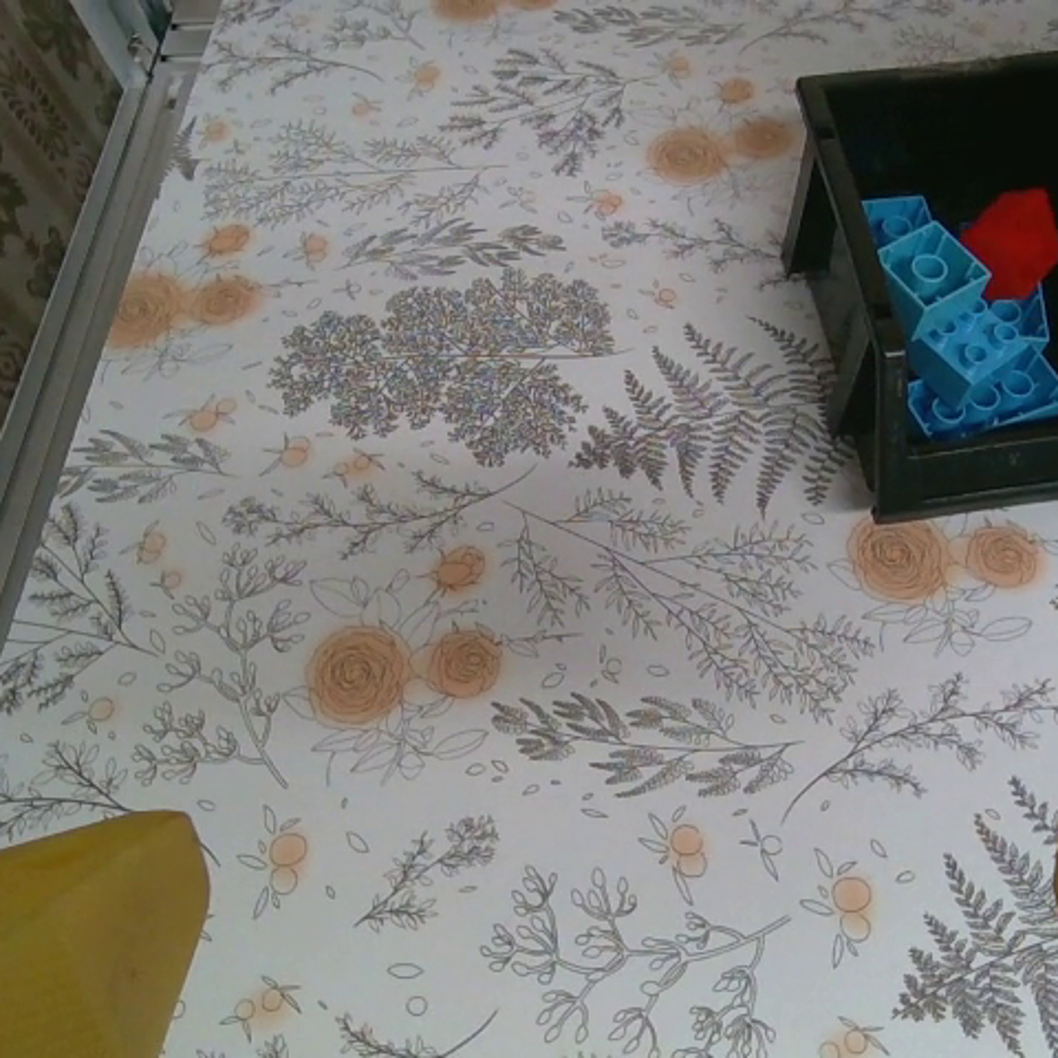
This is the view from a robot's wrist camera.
The location of the black bin at 966,133: how do I move the small blue brick at 937,276 there, using the camera's left/right, up/down and forward/back? [millimeters] No need to be exact. Count right and up and forward as positive. -> [23, 71, 27]
right or left: to end up in the horizontal centre of the frame, which way does the red lego at 1015,241 move? -> left
Does the red lego at 1015,241 measure under 60 millimeters across? True or false? -> true
